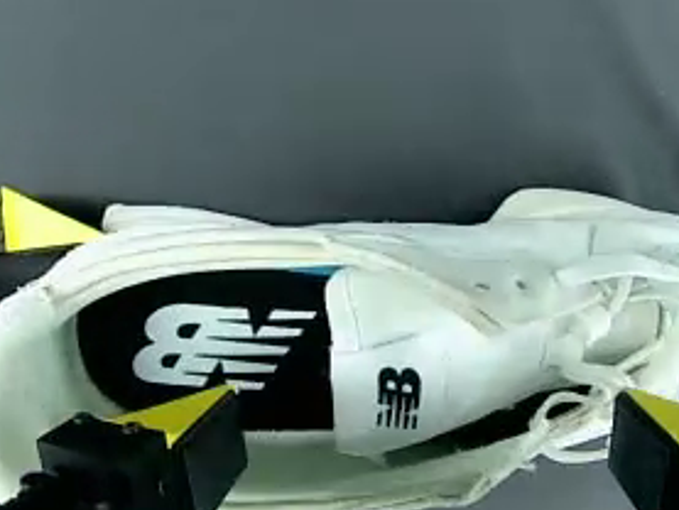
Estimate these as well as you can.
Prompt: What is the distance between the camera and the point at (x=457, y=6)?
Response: 20.1 centimeters

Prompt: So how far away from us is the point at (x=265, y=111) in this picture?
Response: 19.6 centimeters

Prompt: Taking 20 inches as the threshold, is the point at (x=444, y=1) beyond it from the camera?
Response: no

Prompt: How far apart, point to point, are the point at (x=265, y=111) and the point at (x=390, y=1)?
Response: 7.0 centimeters

